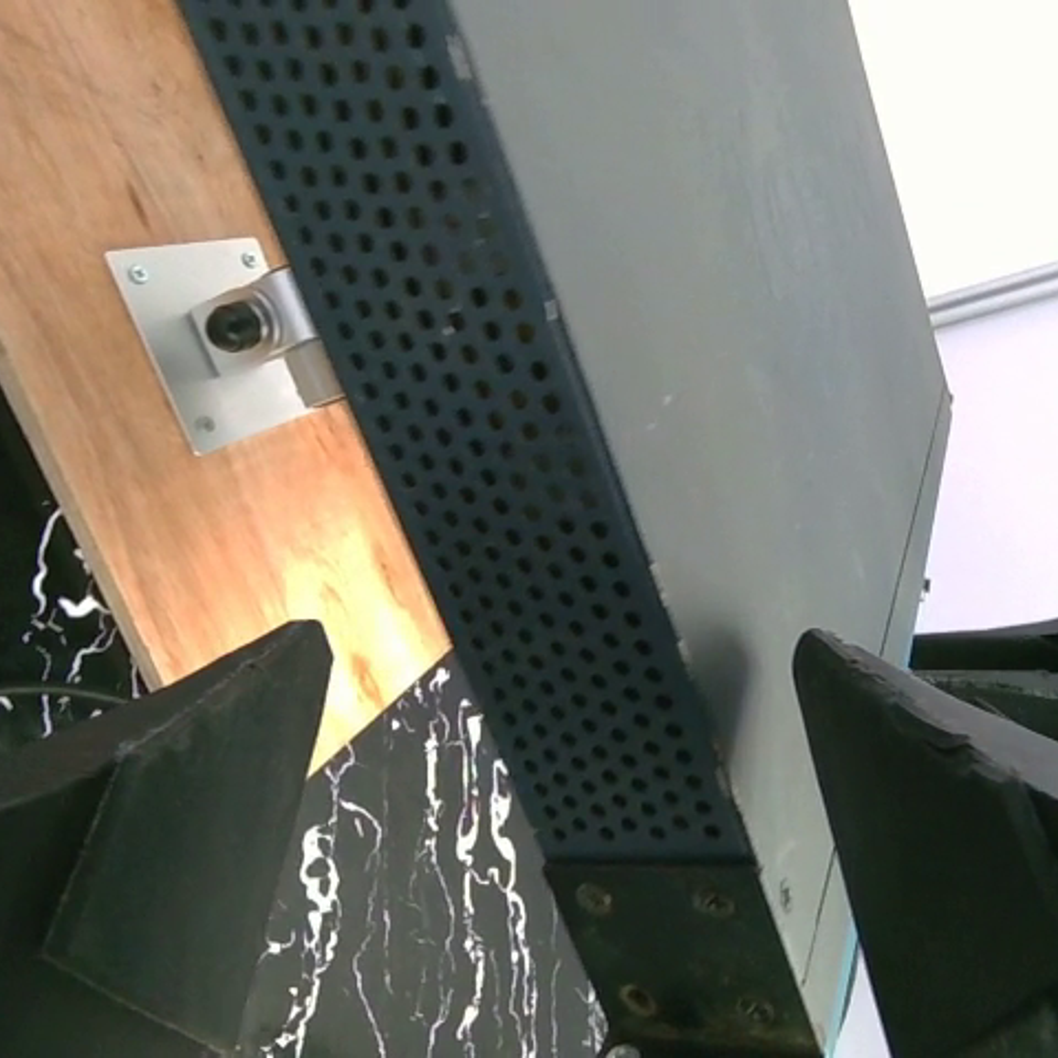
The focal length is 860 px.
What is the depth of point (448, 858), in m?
0.54
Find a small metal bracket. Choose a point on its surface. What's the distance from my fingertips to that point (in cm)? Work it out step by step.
Where the fingertips would meet: at (560, 648), depth ≈ 14.9 cm
Small metal bracket: at (223, 325), depth ≈ 39.7 cm
Forward = object depth − fingertip depth = 39.7 − 14.9 = 24.8 cm
Right of the fingertips ≈ -15.9 cm
Down from the fingertips ≈ -11.8 cm
Straight-line distance = √(forward² + right² + down²) = √(24.8² + (-15.9)² + (-11.8)²) = 31.7 cm
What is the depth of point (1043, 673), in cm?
37.0
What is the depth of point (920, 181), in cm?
92.2
